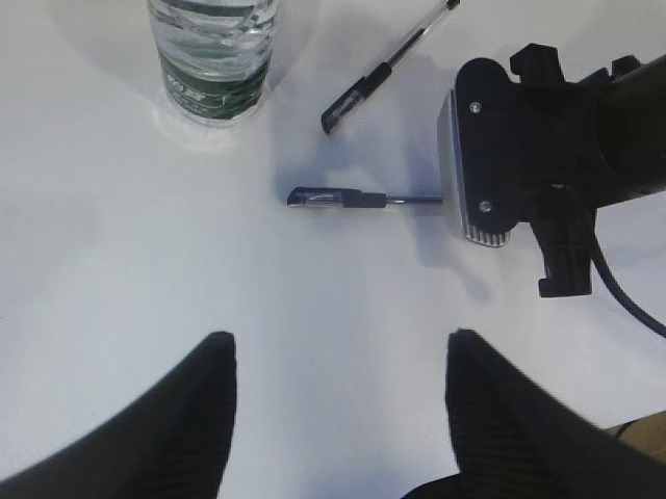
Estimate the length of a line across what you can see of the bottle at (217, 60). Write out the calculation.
Real size ≈ 5.5 cm
Endpoints: (160, 60), (270, 60)
Size in the image = 270 − 160 = 110 px
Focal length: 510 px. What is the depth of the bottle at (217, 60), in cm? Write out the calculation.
Depth = focal length × real size ÷ size in the image = 510 × 5.5 ÷ 110 = 25.5 cm
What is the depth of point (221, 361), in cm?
10.3
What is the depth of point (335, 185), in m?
0.352
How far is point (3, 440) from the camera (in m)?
0.284
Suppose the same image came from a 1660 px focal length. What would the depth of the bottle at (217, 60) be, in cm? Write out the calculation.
Depth = focal length × real size ÷ size in the image = 1660 × 5.5 ÷ 110 = 83.0 cm
